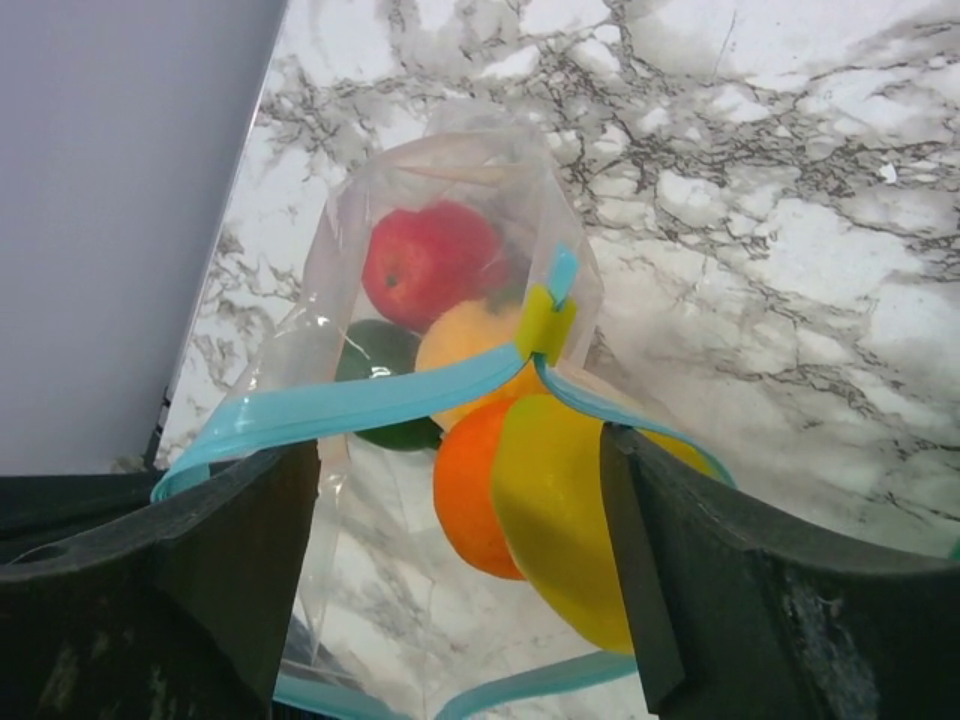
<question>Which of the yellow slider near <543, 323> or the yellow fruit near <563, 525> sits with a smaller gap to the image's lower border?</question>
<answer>The yellow fruit.</answer>
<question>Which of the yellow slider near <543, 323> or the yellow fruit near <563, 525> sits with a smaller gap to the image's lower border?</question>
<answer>The yellow fruit.</answer>
